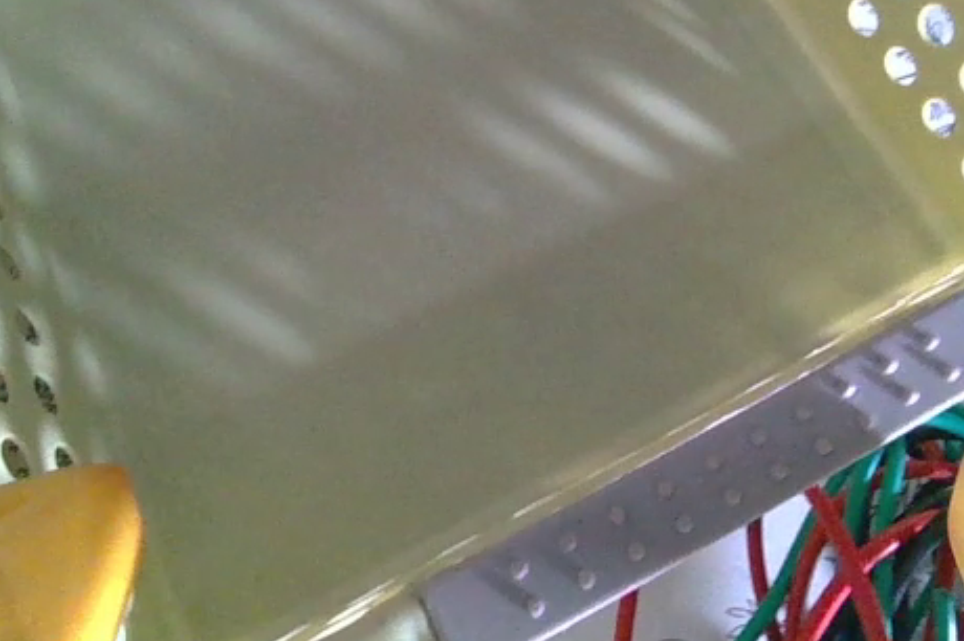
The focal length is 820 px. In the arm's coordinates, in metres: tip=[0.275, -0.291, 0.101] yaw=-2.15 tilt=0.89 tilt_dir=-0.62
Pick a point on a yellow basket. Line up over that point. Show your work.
Yellow basket: at (374, 116)
Where the gripper would land: (541, 501)
Error right in the image ≈ -0.037 m
Error up in the image ≈ 0.097 m
Image right, in the arm's axes = (cos(yaw), sin(yaw)) = (cos(-2.15), sin(-2.15)) = (-0.547, -0.837)
Image up, in the arm's axes = (-sin(yaw), cos(yaw)) = (0.837, -0.547)
Move = error right × image right + error up × image up = -0.037 × (-0.547, -0.837) + 0.097 × (0.837, -0.547) = (0.101, -0.022) m
Target = tip + move = (0.275, -0.291) + (0.101, -0.022) = (0.376, -0.313) m
Distance to move = √(0.101² + (-0.022)²) = 0.103 m
Lined up before moving (within 0.02 m)? 0.103 ≥ 0.02, so no
